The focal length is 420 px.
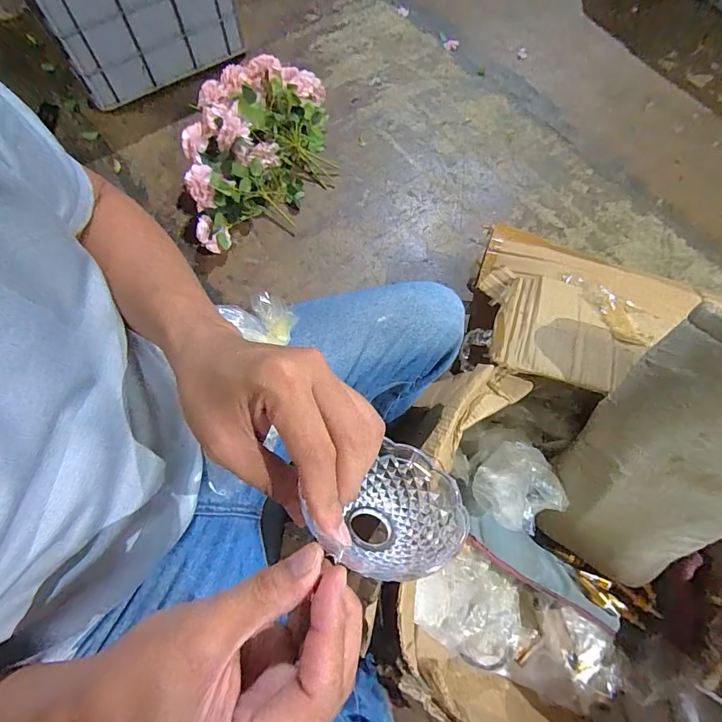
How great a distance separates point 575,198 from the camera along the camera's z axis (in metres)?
1.280

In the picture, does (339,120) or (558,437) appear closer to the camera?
(558,437)

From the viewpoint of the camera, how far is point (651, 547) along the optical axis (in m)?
0.668

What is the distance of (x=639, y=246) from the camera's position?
118.5 cm

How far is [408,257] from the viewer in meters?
1.175

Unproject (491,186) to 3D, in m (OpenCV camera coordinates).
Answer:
(0.396, -0.528, 1.284)

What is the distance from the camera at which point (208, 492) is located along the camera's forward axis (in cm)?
45.0

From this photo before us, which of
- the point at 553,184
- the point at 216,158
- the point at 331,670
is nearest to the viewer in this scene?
the point at 331,670

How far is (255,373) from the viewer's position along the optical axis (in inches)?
8.42

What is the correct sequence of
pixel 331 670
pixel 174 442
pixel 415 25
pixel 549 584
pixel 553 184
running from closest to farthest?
pixel 331 670 < pixel 174 442 < pixel 549 584 < pixel 553 184 < pixel 415 25

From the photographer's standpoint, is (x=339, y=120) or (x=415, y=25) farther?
(x=415, y=25)

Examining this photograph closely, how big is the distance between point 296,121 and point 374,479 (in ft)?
4.038

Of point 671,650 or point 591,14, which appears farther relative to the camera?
point 591,14

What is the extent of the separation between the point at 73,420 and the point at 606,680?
3.061 ft

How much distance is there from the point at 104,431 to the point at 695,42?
230.1 cm

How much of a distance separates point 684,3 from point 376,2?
1.163m

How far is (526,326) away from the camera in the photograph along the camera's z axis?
71.2 centimetres

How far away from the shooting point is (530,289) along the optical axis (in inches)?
30.52

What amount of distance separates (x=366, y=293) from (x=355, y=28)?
1467mm

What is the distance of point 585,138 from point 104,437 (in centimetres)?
159.0

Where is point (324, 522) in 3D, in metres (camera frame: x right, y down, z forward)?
(-0.018, 0.079, 0.207)

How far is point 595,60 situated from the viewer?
1.535 m

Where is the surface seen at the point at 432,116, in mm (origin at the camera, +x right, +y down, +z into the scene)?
(229, -780, 1354)
